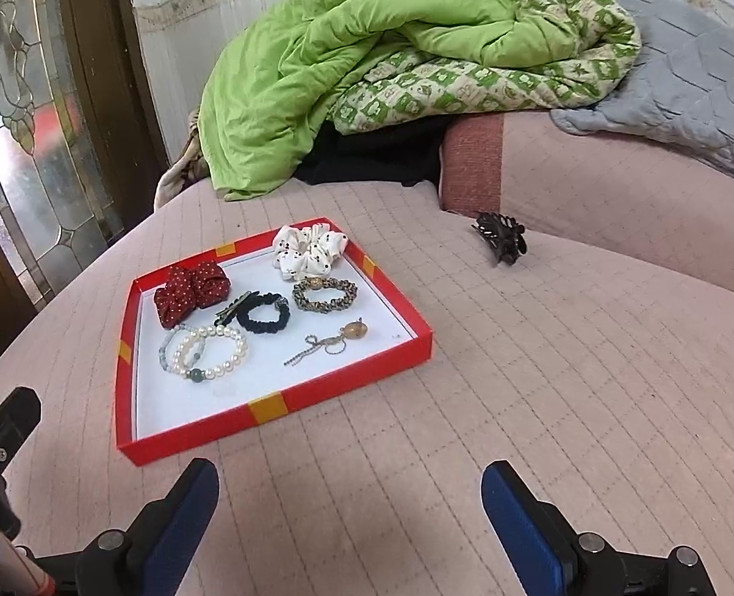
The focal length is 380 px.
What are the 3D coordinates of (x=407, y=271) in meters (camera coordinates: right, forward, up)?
(0.047, 0.437, 0.032)

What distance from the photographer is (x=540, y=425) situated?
0.26 meters

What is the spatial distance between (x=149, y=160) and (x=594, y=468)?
1.25 metres

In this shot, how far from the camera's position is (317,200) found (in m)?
0.58

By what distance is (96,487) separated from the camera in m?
0.21

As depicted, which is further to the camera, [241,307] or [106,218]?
[106,218]

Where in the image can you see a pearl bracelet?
(212, 353)

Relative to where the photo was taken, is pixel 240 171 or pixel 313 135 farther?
pixel 313 135

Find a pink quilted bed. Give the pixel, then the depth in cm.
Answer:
(540, 428), 25.8 cm

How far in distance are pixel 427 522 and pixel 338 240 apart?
29.8 centimetres

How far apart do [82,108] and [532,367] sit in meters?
1.14

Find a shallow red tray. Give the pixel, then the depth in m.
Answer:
(210,431), 0.246 m

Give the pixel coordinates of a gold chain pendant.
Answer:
(332, 340)

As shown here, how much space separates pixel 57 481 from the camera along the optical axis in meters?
0.21

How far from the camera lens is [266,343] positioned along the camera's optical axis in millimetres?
332

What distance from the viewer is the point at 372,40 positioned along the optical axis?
1.873 ft

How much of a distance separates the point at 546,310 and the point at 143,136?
113.9cm

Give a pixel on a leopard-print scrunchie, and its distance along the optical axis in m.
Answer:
(324, 295), 0.388 m

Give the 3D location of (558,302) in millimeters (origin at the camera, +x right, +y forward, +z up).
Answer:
(213, 381, 1)

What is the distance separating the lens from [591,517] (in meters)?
0.19

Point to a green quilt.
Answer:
[332, 56]

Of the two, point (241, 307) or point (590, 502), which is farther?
point (241, 307)

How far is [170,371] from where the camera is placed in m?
0.31
